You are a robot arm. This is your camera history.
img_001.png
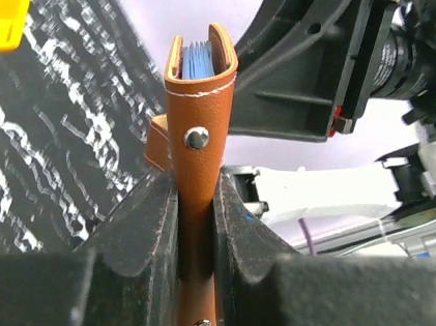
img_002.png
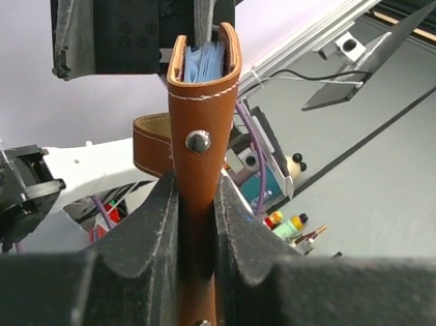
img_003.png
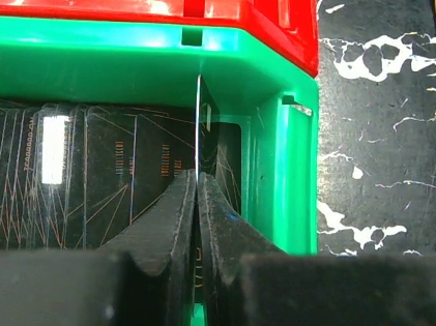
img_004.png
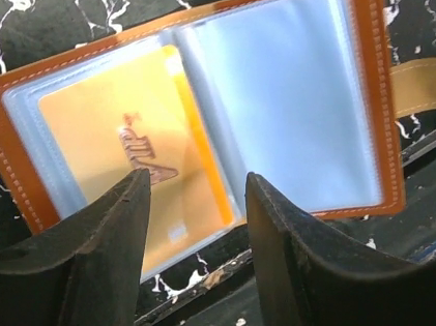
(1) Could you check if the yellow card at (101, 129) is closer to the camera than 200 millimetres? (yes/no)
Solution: Yes.
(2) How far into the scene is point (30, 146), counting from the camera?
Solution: 142 millimetres.
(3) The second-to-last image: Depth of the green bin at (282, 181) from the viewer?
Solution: 161 millimetres.
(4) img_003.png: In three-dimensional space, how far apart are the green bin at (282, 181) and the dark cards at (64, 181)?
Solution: 98 millimetres.
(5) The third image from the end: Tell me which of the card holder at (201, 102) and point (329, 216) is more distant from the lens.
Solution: Point (329, 216).
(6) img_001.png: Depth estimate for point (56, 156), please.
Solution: 433 millimetres.
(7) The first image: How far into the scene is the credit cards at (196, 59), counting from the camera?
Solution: 120 millimetres.
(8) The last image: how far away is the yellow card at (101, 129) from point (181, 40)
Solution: 45 millimetres.
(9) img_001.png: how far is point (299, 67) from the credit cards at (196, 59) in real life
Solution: 122 millimetres.
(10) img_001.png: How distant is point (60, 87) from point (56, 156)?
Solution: 96 millimetres.
